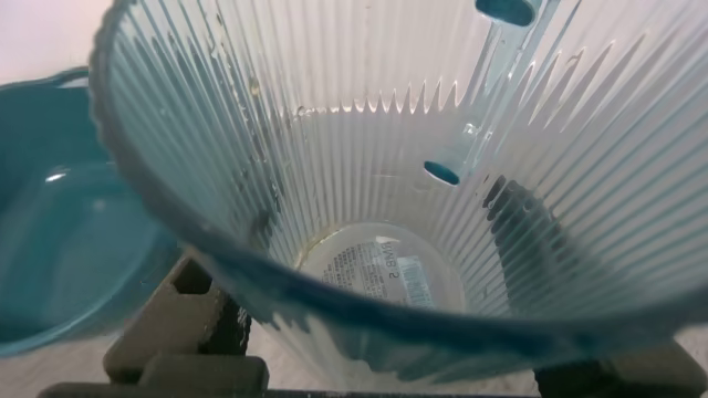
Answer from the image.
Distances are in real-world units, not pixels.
dist pixel (24, 37) to pixel (23, 177): 114 millimetres
camera proximity pixel (91, 354) vs pixel (89, 219): Pixel (91, 354)
nearer item, pixel (24, 37) vs pixel (143, 281): Pixel (143, 281)
